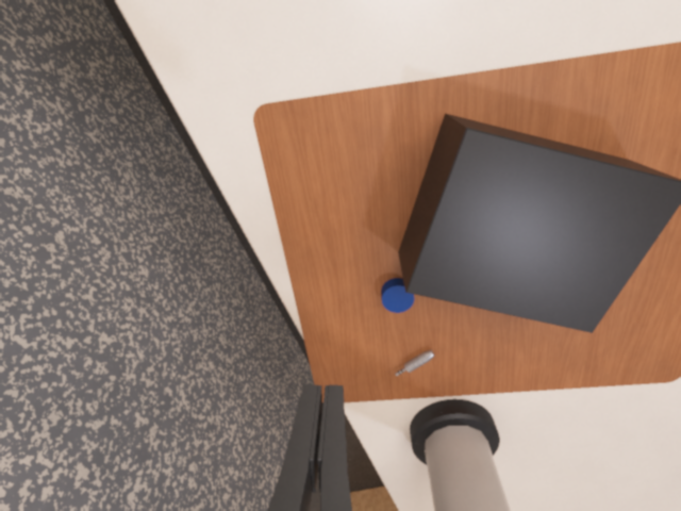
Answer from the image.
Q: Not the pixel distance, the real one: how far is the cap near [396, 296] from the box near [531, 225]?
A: roughly 12.3 cm
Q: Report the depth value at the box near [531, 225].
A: Estimated at 23.2 cm.
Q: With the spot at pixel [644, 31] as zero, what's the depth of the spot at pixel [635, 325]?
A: 10.0 cm, approximately.
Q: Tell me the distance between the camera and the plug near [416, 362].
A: Maybe 35.6 cm.
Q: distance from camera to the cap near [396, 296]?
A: About 31.8 cm.
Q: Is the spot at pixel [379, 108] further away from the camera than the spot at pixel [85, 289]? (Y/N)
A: N
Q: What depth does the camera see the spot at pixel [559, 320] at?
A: The camera is 26.4 cm from the spot at pixel [559, 320].
